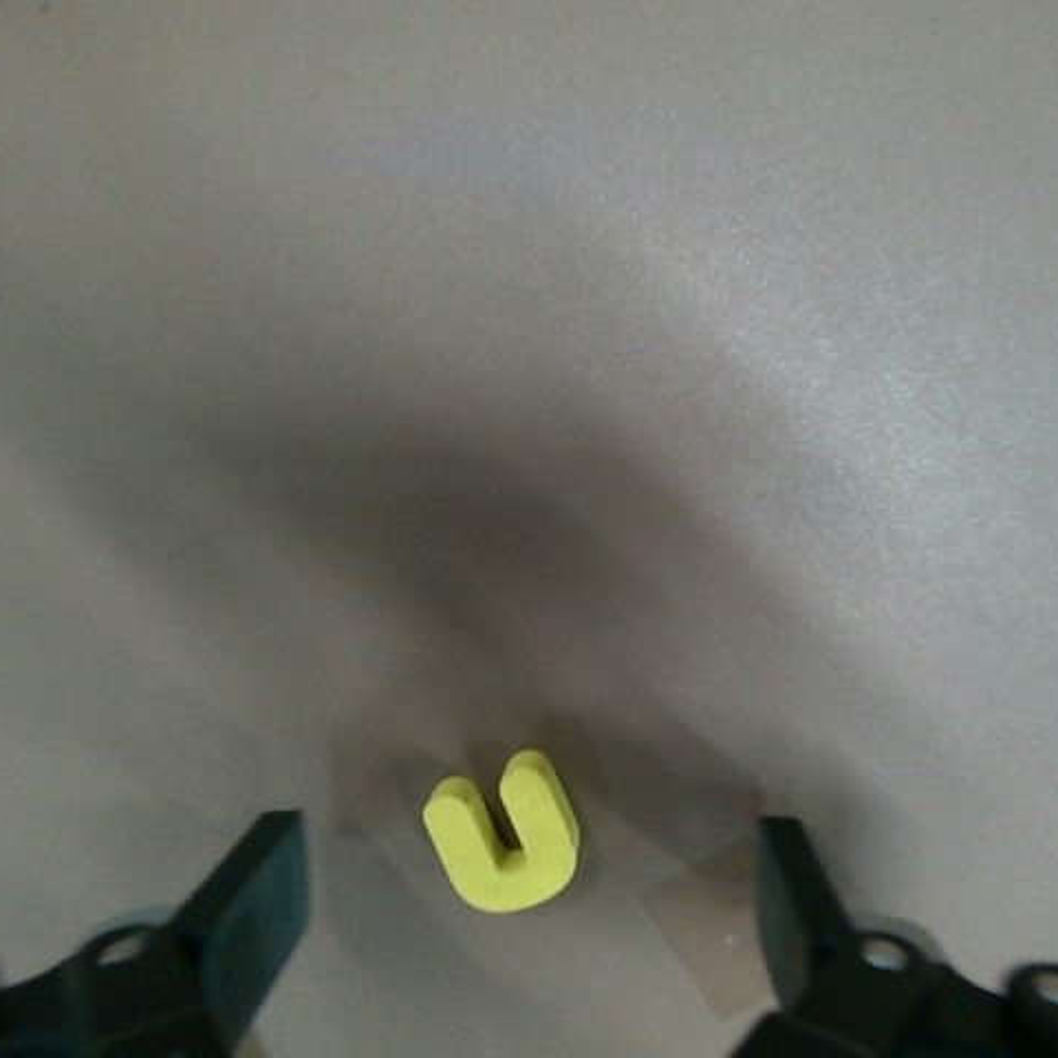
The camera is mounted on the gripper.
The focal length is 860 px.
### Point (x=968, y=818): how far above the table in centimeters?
Its height is 0.0 cm.

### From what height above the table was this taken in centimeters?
It's 14.6 cm up.

